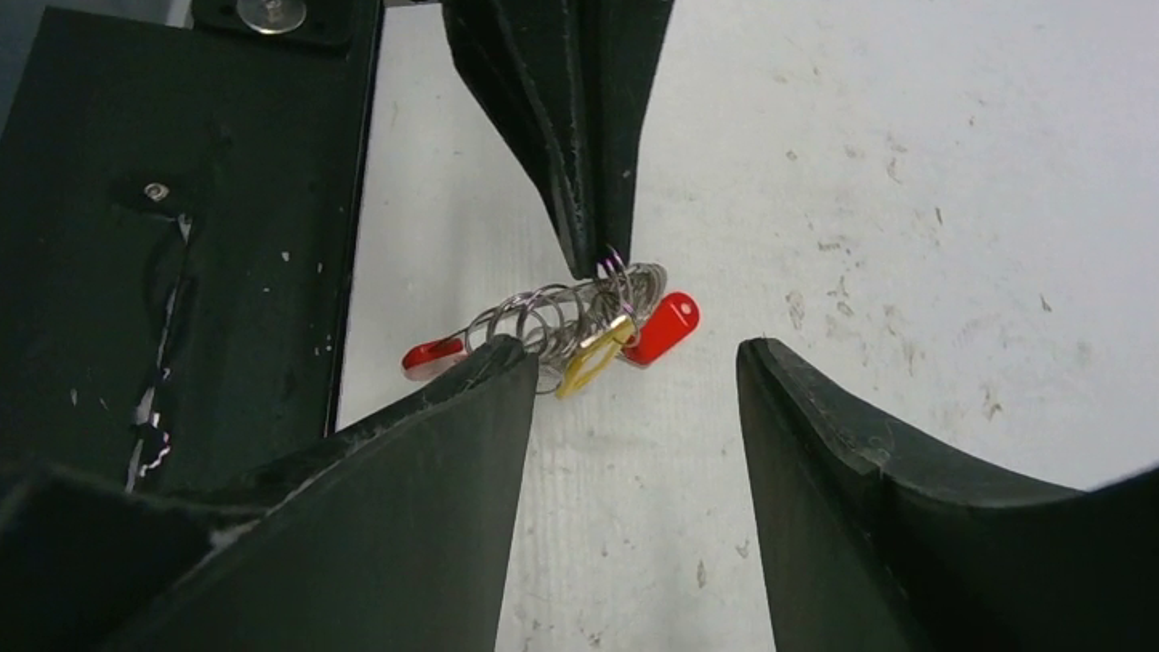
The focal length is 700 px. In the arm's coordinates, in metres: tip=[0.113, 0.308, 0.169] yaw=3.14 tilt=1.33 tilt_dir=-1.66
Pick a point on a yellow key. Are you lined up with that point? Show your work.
Yellow key: pixel (592, 356)
Where the gripper would land if it went straight down: (503, 472)
Gap right in the picture ~ 0.006 m
Gap up in the picture ~ 0.017 m
Picture right, in the arm's axes = (cos(yaw), sin(yaw)) = (cos(3.14), sin(3.14)) = (-1.000, 0.002)
Picture up, in the arm's axes = (-sin(yaw), cos(yaw)) = (-0.002, -1.000)
Move = gap right * picture right + gap up * picture up = 0.006 * (-1.000, 0.002) + 0.017 * (-0.002, -1.000) = (-0.006, -0.017) m
New position = tip + move = (0.113, 0.308) + (-0.006, -0.017) = (0.107, 0.291) m
Length of the move = sqrt((-0.006)**2 + (-0.017)**2) = 0.018 m
Lined up (within 0.02 m)? 0.018 < 0.02, so yes
